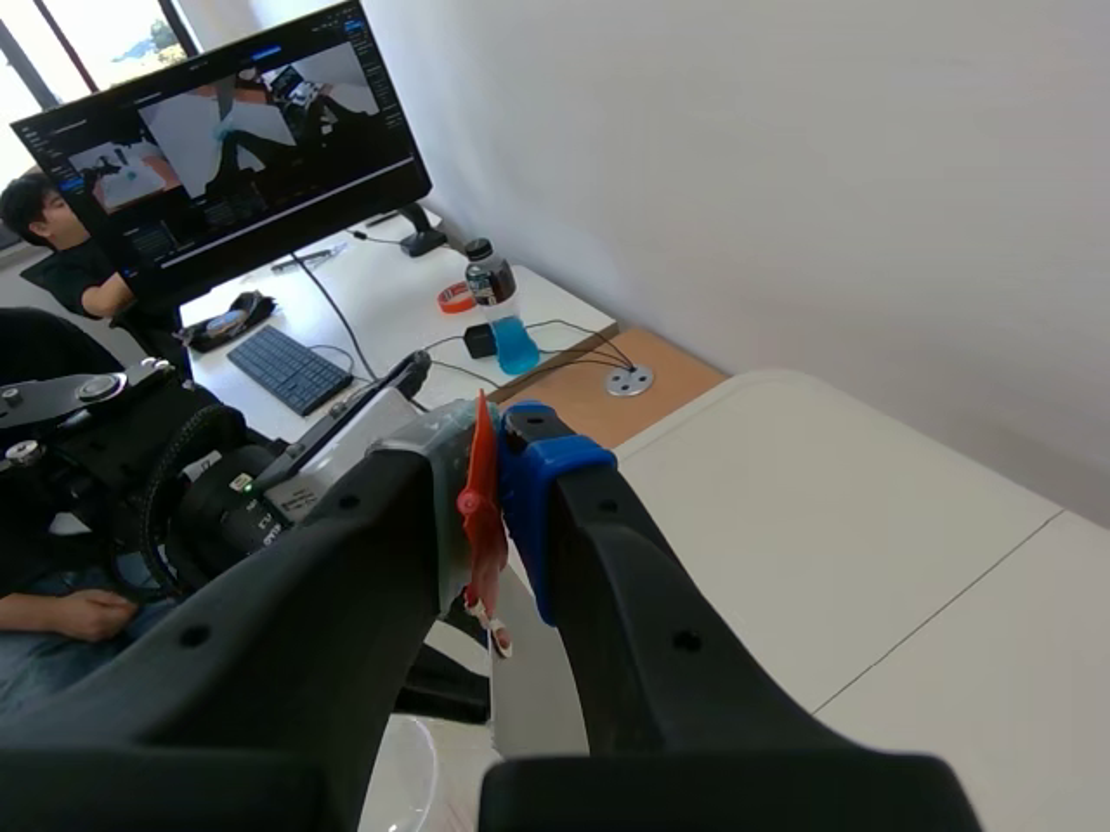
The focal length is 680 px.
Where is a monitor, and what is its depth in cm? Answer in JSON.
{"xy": [202, 169], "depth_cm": 121.5}
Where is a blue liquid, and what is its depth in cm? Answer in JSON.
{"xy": [517, 354], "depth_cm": 111.1}
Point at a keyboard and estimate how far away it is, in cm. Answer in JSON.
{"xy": [283, 364], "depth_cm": 132.8}
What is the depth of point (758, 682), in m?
0.063
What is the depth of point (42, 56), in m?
2.727
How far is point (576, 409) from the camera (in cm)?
102.0
